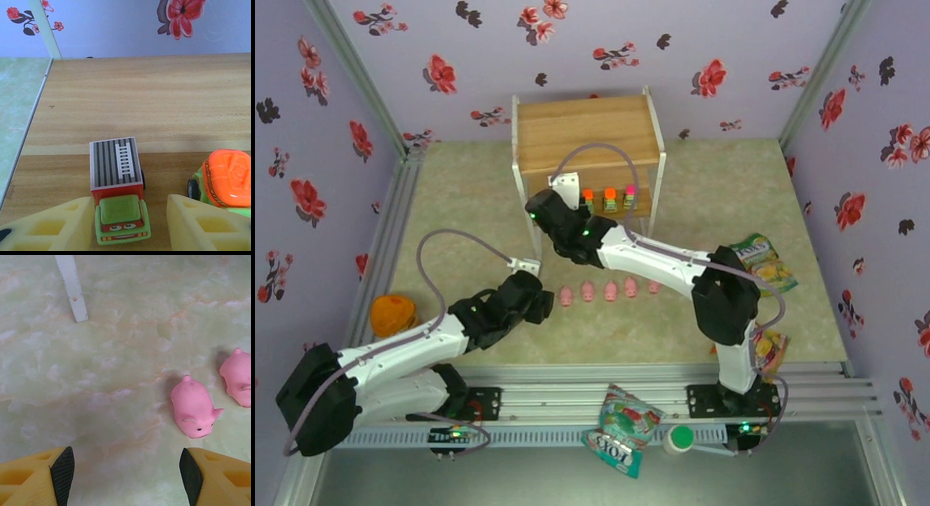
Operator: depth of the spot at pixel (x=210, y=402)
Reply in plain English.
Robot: Looks like 6.3 in.
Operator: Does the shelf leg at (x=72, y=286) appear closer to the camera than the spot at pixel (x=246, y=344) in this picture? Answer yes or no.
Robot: Yes
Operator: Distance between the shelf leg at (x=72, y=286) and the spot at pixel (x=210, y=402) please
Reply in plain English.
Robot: roughly 5.4 in
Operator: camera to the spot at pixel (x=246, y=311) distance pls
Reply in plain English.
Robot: I'd estimate 8.4 in.
